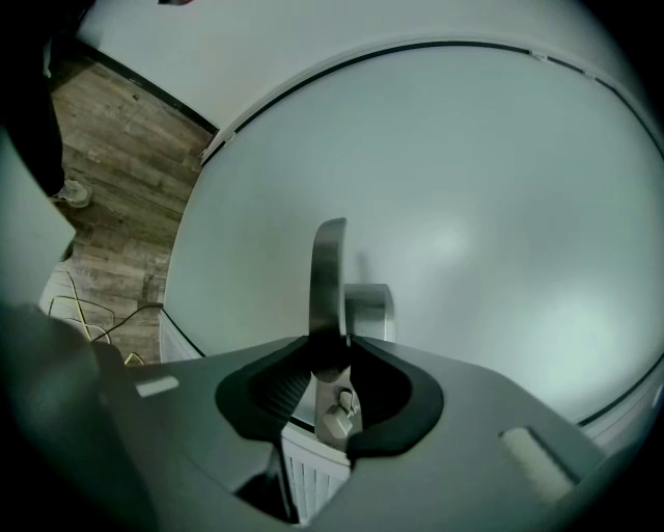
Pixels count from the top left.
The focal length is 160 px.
<question>How much is the distance from point (466, 301) to the metal handle at (330, 282)?</question>
<answer>Approx. 0.128 metres.</answer>
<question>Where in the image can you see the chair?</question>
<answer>I can't tell, because I don't see any chair.</answer>
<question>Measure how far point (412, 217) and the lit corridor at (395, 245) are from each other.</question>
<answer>This photo doesn't show any lit corridor.</answer>
<question>Which one's nearer, point (436, 330) or point (367, 153)?</question>
<answer>Point (436, 330).</answer>
